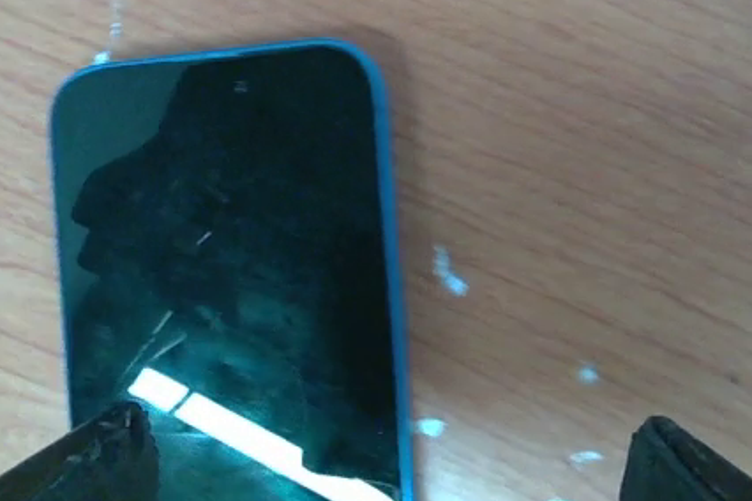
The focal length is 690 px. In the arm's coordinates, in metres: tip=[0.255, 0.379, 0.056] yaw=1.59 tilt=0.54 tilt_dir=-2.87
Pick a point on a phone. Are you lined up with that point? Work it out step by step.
Phone: pixel (226, 214)
Where the gripper would land: (429, 372)
Offset right in the picture ≈ -0.039 m
Offset up in the picture ≈ 0.033 m
Picture right, in the arm's axes = (cos(yaw), sin(yaw)) = (cos(1.59), sin(1.59)) = (-0.019, 1.000)
Picture up, in the arm's axes = (-sin(yaw), cos(yaw)) = (-1.000, -0.019)
Move = offset right × picture right + offset up × picture up = -0.039 × (-0.019, 1.000) + 0.033 × (-1.000, -0.019) = (-0.032, -0.040) m
New position = tip + move = (0.255, 0.379) + (-0.032, -0.040) = (0.223, 0.339) m
Length of the move = √((-0.032)² + (-0.040)²) = 0.051 m
Lined up (within 0.02 m)? 0.051 ≥ 0.02, so no
